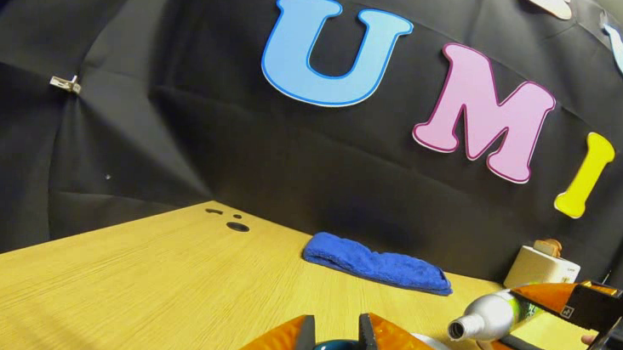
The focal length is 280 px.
Is the small white box at (541,268) or is pixel (180,292) the farther one from the camera?
small white box at (541,268)
Can you tell me whether the wooden table at (134,289) or the bottle at (488,316) is closer to the camera?
bottle
Estimate how far the wooden table at (134,289) lies from the small white box at (541,268) in the physical scene. [metres] Digits only.
0.926
Let me know the depth of pixel (157,345). [metres] Digits only.
0.178
Pick the farther one: pixel (201,200) or pixel (338,275).
pixel (201,200)
What's farther from the viewpoint: the folded blue cloth at (377,268) or pixel (446,206)?
pixel (446,206)
